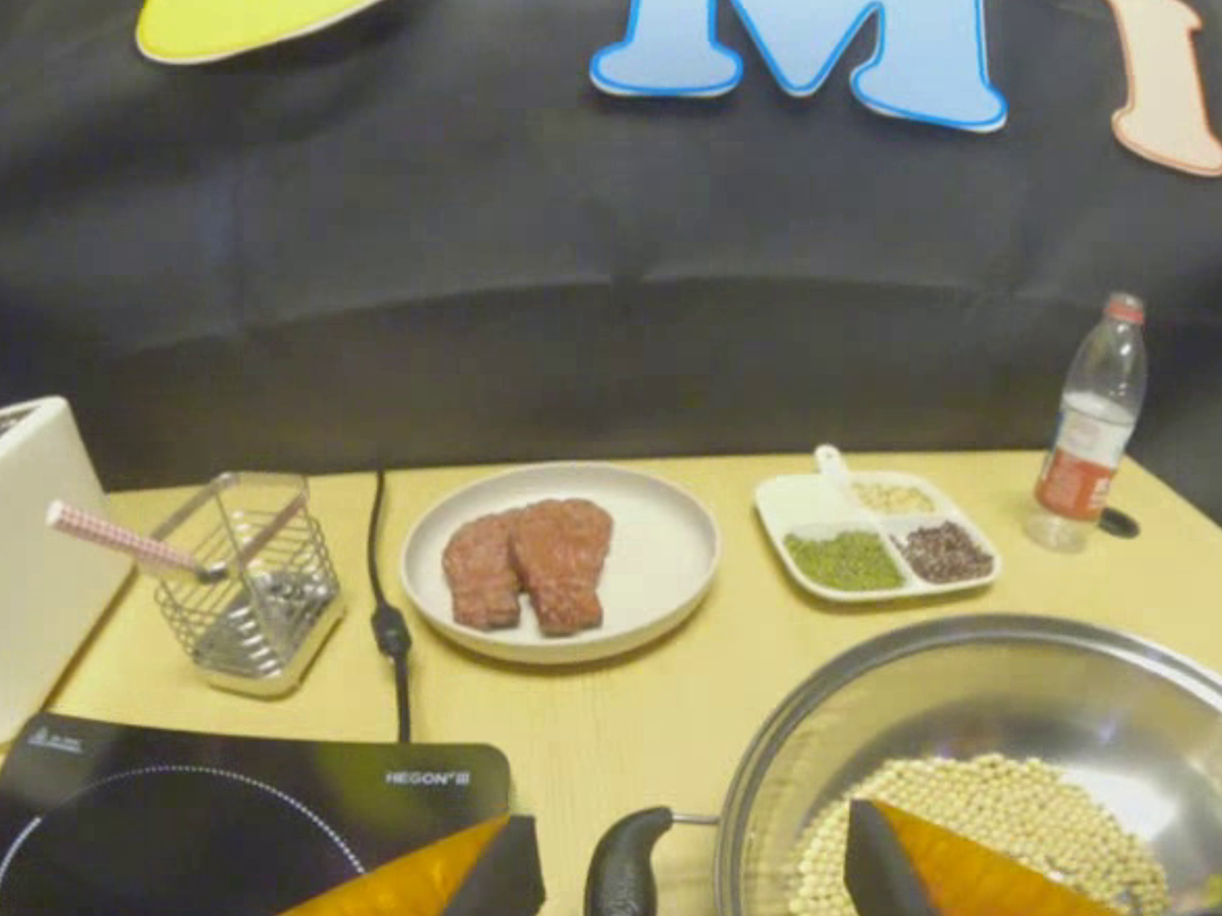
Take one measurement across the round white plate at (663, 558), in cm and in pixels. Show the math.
Real size ≈ 22.3 cm
Opposite edges: (402, 563), (717, 563)
Size in pixels = 717 - 402 = 315 px
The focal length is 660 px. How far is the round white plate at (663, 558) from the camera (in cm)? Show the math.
Depth = focal length * real size / size in pixels = 660 * 22.3 / 315 = 46.7 cm
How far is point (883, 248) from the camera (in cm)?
52.0
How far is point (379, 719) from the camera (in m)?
0.340
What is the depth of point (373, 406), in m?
0.544
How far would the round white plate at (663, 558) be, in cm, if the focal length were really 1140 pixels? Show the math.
Depth = focal length * real size / size in pixels = 1140 * 22.3 / 315 = 80.7 cm
